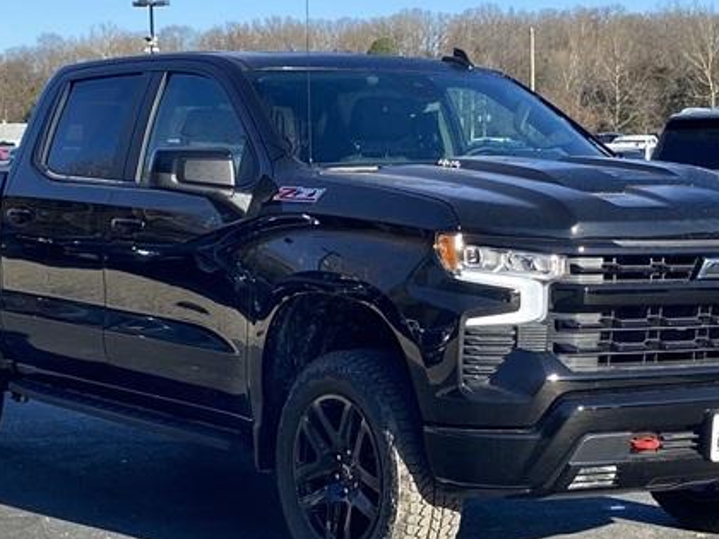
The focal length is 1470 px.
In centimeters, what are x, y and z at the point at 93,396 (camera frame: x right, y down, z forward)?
(-121, 58, 668)

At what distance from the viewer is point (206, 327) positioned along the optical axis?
583 cm

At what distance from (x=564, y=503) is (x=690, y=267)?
2058 millimetres

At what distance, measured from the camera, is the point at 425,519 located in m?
5.06

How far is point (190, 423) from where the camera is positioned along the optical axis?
6.06m

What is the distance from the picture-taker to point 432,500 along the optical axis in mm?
5048

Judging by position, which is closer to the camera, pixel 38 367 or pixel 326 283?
pixel 326 283

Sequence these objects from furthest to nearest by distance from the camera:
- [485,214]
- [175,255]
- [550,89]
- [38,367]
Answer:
1. [550,89]
2. [38,367]
3. [175,255]
4. [485,214]

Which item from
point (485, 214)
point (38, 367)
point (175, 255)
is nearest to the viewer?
point (485, 214)

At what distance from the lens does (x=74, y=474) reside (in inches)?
292

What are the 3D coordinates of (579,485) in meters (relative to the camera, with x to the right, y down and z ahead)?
(0.72, 0.71, 4.83)

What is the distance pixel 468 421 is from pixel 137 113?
98.7 inches

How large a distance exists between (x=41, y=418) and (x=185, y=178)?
3.73m

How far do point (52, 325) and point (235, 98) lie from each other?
5.07ft

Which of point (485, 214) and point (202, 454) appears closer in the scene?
point (485, 214)

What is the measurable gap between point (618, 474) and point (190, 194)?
2.13 meters

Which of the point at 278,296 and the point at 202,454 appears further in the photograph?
the point at 202,454

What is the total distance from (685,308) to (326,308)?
4.34ft

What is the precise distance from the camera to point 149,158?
6.34 metres

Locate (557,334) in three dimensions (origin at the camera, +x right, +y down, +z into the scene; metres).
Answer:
(0.64, 0.21, 4.75)

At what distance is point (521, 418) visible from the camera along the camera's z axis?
15.4 ft

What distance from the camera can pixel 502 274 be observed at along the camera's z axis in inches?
188

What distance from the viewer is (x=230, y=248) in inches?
224
